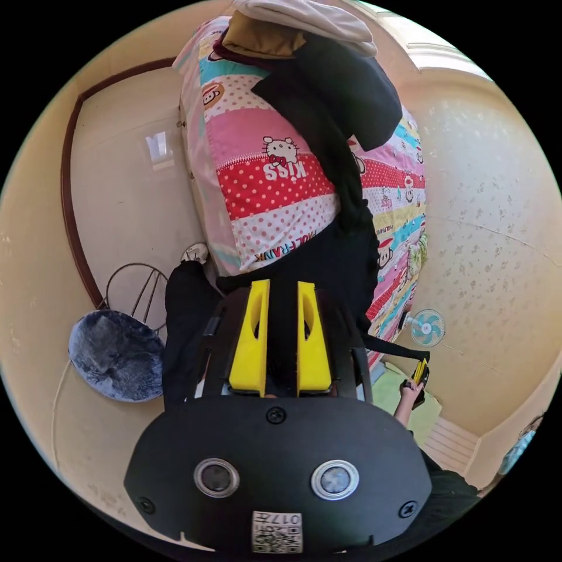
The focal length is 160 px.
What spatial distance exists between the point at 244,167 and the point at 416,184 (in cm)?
141.4

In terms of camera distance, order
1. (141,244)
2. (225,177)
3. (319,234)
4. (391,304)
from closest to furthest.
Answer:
(225,177), (319,234), (141,244), (391,304)

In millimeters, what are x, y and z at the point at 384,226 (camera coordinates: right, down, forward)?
(488, -290, 689)

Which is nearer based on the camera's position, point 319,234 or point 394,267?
point 319,234

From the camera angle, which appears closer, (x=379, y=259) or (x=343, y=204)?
(x=343, y=204)

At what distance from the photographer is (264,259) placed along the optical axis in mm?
374

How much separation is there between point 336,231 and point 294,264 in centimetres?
18.1

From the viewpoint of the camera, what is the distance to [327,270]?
45.0cm

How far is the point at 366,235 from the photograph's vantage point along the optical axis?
55.4 centimetres

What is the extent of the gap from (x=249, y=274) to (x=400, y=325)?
1.857 meters

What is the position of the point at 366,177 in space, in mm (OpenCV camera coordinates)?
(310, -411, 500)

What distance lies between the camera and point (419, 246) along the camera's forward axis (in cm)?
115.9

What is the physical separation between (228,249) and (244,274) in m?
0.089

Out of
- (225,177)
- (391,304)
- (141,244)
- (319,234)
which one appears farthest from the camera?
(391,304)

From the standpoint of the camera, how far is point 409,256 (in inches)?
44.57

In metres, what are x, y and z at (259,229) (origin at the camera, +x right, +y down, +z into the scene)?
(-0.055, -0.121, 0.340)

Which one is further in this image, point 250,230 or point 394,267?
point 394,267

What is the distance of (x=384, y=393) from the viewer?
71.36 inches

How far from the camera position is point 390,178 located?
624mm

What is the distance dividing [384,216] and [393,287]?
0.562 metres

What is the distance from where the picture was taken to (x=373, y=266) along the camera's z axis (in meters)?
0.633

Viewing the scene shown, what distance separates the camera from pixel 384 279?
86.6 centimetres

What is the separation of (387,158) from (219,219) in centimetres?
84.4
